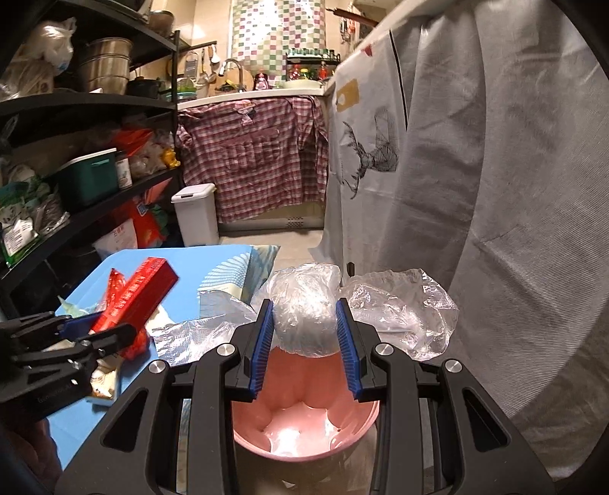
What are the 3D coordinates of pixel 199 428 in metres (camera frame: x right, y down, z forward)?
(-0.026, 0.045, 0.042)

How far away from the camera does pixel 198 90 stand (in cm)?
136.4

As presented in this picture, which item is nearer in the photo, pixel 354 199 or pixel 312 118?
pixel 354 199

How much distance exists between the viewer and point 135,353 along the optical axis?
0.249 m

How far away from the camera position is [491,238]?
17.1cm

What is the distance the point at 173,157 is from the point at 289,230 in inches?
32.42

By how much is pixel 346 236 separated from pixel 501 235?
487 mm

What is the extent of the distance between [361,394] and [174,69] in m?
1.483

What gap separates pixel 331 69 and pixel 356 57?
131.7 cm

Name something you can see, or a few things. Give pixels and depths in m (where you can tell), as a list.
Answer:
- clear bag (304, 304)
- pink bin (304, 418): 0.429 m

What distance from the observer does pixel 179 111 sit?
989 mm

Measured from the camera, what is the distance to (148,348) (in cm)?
28.3

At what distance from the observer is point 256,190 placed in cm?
124.0

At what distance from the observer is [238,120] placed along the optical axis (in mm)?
1059

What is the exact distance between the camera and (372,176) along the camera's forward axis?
0.438 metres

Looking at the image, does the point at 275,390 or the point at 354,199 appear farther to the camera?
the point at 354,199

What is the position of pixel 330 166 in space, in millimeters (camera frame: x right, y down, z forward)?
(121, -387, 1045)

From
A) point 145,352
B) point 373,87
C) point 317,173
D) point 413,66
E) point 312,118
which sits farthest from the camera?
point 317,173
